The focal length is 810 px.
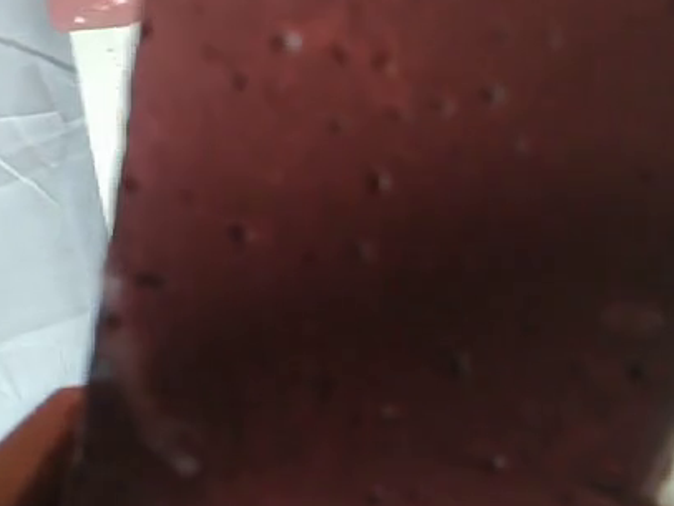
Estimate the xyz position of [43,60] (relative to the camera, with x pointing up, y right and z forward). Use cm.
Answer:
(14.2, -21.6, 58.6)

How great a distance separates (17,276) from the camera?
1.899 feet

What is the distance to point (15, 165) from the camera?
0.574 m

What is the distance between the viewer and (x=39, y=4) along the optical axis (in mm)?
581

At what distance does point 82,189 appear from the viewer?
24.06 inches

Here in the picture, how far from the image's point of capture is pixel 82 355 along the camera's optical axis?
24.39 inches

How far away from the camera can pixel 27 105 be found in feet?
1.897

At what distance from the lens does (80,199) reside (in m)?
0.611

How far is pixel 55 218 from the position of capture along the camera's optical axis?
1.960 feet

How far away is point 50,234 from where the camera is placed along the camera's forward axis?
23.42 inches

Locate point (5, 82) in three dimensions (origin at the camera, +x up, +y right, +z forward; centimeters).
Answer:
(12.2, -23.6, 56.6)

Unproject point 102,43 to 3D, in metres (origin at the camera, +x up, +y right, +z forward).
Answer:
(0.137, -0.154, 0.523)
